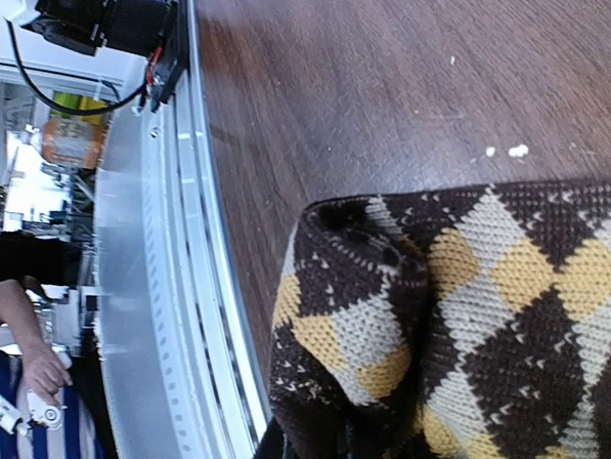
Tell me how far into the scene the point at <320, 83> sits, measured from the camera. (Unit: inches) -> About 4.2 inches
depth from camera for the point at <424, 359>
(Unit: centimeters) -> About 6.5 centimeters
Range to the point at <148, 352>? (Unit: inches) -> About 9.9 inches
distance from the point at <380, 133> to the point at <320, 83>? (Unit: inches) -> About 1.3 inches
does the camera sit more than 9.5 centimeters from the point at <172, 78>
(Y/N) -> Y
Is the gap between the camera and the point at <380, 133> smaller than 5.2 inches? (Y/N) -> Y
